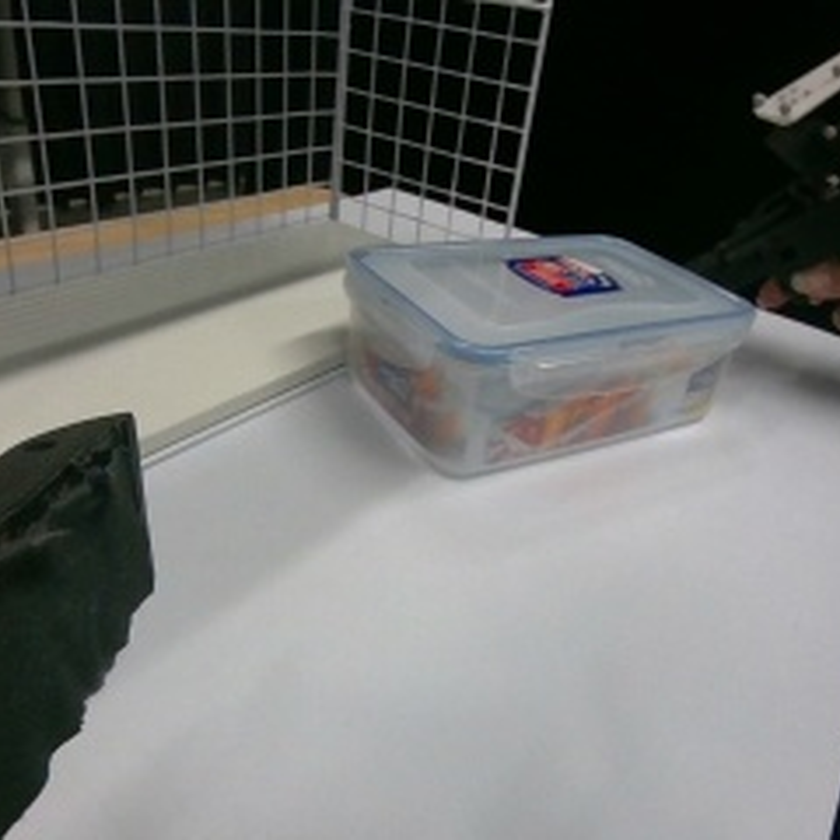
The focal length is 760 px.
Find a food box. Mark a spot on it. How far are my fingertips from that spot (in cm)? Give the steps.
Where the fingertips would meet: pixel (512, 470), depth ≈ 11.4 cm
Food box: pixel (540, 344), depth ≈ 32.0 cm
Forward = object depth - fingertip depth = 32.0 - 11.4 = 20.6 cm
Right of the fingertips ≈ 2.9 cm
Down from the fingertips ≈ -3.9 cm
Straight-line distance = √(forward² + right² + down²) = √(20.6² + 2.9² + (-3.9)²) = 21.2 cm
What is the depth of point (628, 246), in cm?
45.9
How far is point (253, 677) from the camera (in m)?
0.234
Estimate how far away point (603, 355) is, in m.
0.337
